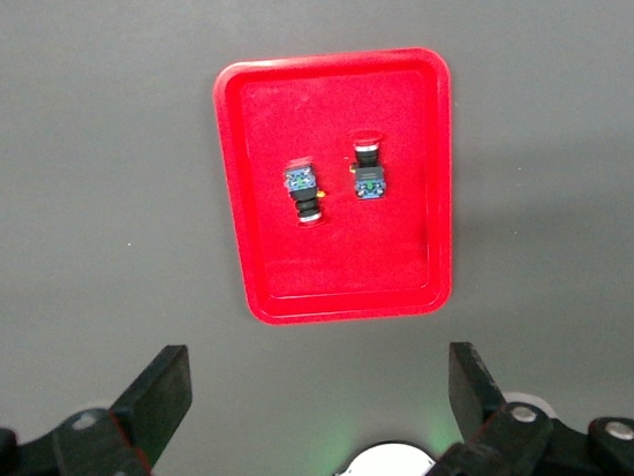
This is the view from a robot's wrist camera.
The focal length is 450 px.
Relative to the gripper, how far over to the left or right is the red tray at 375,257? 4.4 centimetres right
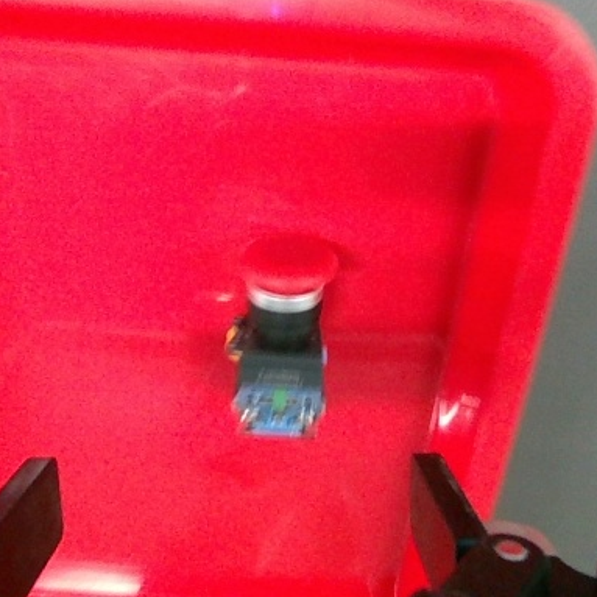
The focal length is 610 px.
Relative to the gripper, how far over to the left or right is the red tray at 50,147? 7.6 centimetres left
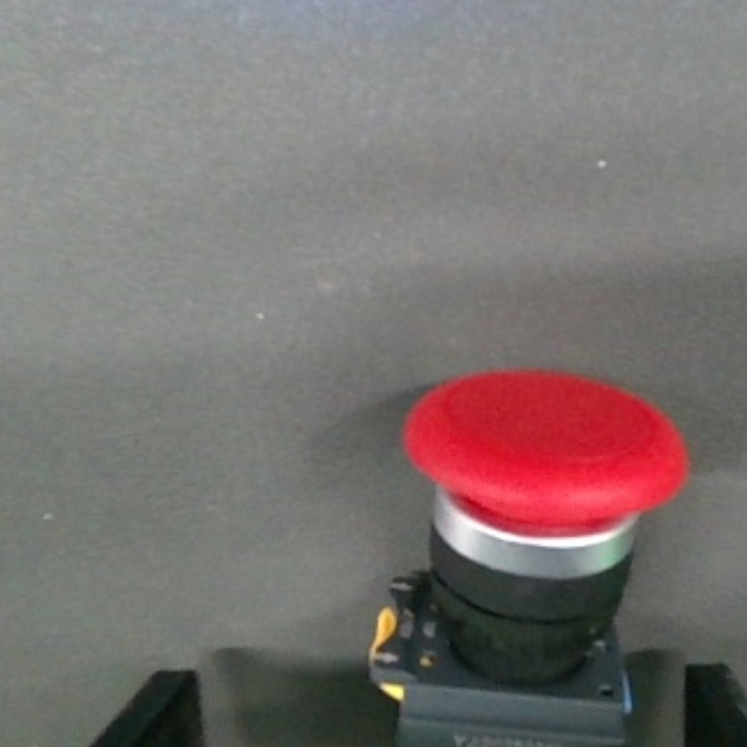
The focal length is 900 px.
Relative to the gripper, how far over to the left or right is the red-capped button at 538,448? 1.5 centimetres right
